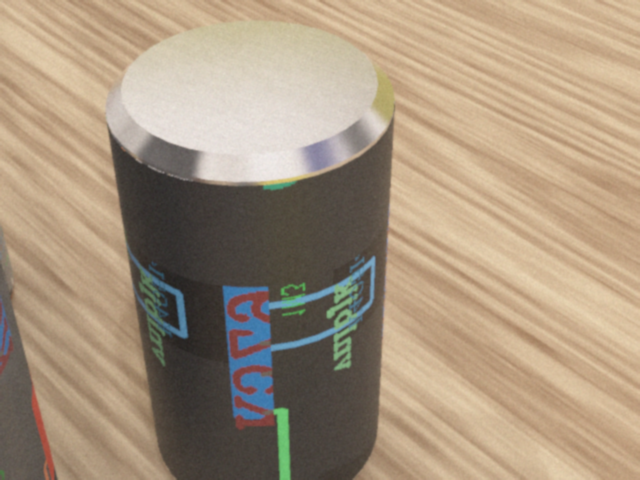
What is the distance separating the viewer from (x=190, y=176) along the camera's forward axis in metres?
0.213

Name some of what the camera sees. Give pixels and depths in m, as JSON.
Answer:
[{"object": "can", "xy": [257, 246], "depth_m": 0.222}]

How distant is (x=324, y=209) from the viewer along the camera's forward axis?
0.726ft

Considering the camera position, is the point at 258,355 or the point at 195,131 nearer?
the point at 195,131

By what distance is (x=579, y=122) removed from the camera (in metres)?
0.442

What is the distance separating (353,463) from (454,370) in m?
0.059

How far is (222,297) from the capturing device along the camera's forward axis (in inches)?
9.15

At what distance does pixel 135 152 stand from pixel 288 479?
104 millimetres

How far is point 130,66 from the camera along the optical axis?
23.9 centimetres

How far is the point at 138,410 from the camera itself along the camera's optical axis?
0.318m

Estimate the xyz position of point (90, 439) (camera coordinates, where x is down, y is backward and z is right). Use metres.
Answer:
(0.060, -0.310, -0.069)

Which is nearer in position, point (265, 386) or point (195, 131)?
point (195, 131)

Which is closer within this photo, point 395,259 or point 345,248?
point 345,248

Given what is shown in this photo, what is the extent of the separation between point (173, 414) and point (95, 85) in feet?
0.773

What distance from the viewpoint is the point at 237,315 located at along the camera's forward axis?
9.26 inches

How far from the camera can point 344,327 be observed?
249 millimetres

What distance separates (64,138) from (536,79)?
0.693 feet

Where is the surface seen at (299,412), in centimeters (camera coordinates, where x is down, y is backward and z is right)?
(4.3, -25.9, -0.5)
